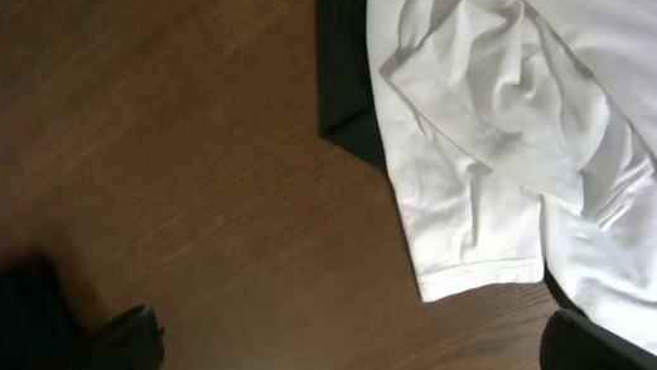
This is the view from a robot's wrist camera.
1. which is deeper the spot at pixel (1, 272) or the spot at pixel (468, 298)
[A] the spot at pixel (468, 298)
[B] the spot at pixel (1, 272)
[B] the spot at pixel (1, 272)
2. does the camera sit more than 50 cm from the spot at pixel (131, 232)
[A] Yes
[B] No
[B] No
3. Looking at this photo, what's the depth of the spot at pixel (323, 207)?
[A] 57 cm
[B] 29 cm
[B] 29 cm
